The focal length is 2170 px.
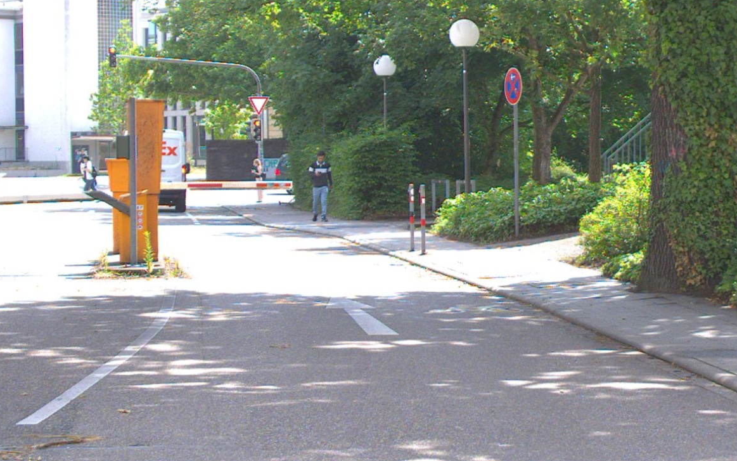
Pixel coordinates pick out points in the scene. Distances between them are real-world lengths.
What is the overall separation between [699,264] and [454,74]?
1510 inches

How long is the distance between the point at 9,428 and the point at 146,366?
3385 mm

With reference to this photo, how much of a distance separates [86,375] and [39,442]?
131 inches

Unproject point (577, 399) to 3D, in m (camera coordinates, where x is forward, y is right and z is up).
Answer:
(13.09, 1.26, -1.01)

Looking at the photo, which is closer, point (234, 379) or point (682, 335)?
point (234, 379)

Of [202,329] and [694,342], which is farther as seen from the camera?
[202,329]

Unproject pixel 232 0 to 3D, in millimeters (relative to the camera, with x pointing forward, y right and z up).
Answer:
(71506, -4462, 7496)

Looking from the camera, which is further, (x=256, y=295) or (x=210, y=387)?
(x=256, y=295)

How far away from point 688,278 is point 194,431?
1031 cm

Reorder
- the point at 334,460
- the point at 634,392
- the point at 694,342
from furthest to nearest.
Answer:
the point at 694,342 → the point at 634,392 → the point at 334,460

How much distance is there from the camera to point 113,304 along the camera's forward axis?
808 inches

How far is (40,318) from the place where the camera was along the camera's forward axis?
1880 cm

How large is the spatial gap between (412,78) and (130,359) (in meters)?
42.6

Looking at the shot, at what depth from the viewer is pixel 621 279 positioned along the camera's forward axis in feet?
76.1

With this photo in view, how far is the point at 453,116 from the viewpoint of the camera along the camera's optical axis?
61809 millimetres

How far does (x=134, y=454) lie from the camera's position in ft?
34.8

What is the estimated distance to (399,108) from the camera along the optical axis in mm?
57174

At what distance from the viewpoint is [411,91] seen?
57565 millimetres

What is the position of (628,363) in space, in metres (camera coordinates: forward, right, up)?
(15.15, 1.82, -0.92)

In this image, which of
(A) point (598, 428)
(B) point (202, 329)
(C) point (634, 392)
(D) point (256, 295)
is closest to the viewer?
(A) point (598, 428)

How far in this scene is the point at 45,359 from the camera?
15460mm

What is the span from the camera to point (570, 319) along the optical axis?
18.9 m

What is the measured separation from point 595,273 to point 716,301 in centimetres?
452
